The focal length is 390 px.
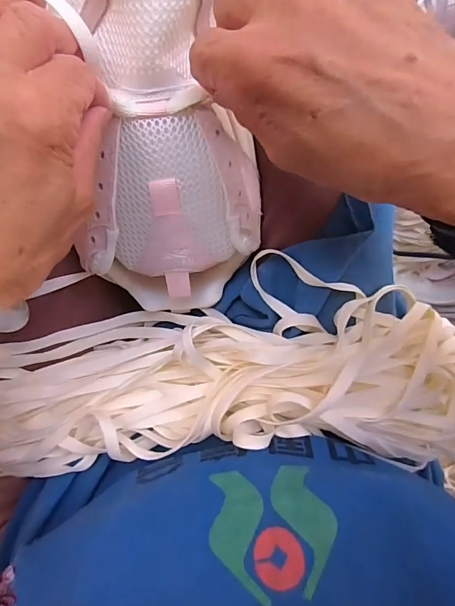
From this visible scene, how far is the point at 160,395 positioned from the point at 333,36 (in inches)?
9.16

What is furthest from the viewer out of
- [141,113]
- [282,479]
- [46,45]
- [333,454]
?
[333,454]

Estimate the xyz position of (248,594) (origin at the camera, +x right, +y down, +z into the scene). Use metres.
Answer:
(0.009, 0.138, 0.206)

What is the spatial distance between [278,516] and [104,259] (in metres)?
0.17

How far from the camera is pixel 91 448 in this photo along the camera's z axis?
26.9 centimetres

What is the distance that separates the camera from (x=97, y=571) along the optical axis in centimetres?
20.5

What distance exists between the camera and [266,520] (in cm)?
22.6

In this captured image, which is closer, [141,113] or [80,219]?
[80,219]

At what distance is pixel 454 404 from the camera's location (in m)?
0.28

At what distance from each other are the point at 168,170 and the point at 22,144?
0.09 meters

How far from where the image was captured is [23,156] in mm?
122

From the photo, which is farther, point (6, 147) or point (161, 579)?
point (161, 579)

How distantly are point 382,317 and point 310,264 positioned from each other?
2.83 inches

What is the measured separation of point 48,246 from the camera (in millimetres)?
145

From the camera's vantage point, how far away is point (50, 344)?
10.48 inches

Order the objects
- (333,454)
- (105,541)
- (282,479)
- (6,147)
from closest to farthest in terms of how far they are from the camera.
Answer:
(6,147)
(105,541)
(282,479)
(333,454)

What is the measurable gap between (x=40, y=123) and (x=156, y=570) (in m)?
0.21

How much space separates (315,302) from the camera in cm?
27.6

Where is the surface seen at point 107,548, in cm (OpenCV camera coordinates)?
(-6.3, 12.4, 21.2)

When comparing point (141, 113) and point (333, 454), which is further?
point (333, 454)

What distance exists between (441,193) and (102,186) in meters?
0.17

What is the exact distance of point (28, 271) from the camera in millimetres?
142

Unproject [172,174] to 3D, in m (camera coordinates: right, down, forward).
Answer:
(-0.031, -0.071, 0.205)
